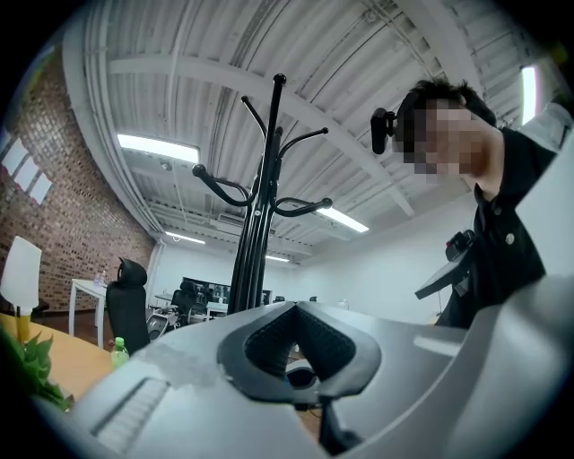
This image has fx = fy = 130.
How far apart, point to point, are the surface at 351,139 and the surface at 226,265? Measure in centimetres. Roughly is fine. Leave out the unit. 513
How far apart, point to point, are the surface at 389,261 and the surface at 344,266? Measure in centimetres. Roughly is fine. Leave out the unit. 129
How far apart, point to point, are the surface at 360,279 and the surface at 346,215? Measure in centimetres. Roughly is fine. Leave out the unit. 203
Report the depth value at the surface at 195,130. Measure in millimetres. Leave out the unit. 1311
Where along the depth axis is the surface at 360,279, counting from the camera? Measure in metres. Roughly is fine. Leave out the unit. 3.13
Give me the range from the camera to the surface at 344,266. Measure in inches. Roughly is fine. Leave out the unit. 144
